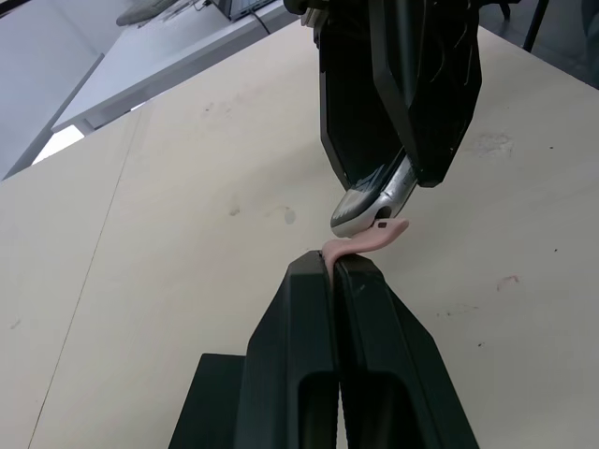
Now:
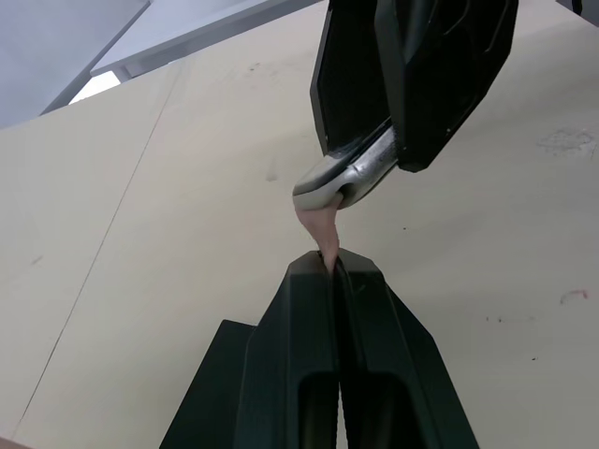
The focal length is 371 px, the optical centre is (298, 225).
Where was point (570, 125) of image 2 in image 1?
[492, 129]
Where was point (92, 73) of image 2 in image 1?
[53, 129]
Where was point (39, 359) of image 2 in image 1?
[29, 422]
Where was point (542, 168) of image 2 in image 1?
[472, 171]
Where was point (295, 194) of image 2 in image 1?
moved
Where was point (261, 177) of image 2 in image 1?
[226, 212]
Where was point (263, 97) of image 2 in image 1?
[221, 135]
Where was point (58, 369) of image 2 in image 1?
[49, 429]
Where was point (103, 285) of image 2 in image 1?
[86, 338]
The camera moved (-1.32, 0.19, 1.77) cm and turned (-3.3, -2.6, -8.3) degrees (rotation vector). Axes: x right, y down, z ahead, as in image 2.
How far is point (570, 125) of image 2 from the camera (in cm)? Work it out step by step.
In image 1: (492, 129)
Lens distortion: too large to triangulate
Depth ≈ 21.9 cm
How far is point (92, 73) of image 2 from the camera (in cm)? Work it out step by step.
In image 1: (53, 129)
Lens distortion: small
With the camera's turn undone = (53, 129) rotated by (3.3, 2.6, 8.3) degrees = (90, 76)
Disparity in y = 76 - 73 = 3 px, too small to triangulate
Depth ≈ 89.9 cm
